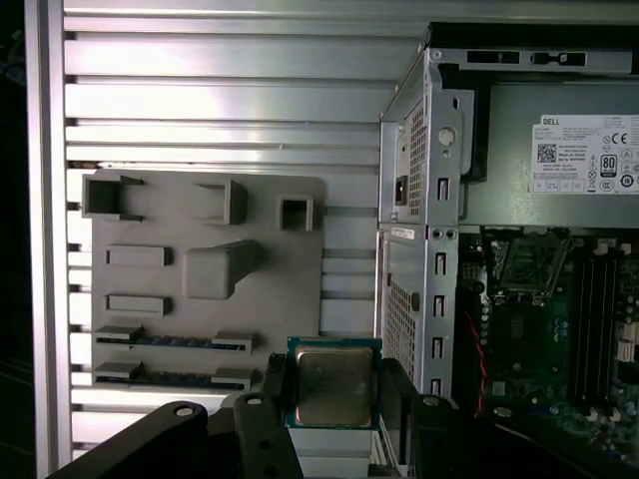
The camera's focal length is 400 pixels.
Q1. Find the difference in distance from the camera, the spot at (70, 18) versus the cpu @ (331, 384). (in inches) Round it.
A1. 8

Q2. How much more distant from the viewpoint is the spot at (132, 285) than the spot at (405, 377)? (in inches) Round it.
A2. 9

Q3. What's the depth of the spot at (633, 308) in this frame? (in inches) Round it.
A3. 14

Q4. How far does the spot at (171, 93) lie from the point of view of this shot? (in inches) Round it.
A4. 15

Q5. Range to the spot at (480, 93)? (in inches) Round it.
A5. 8

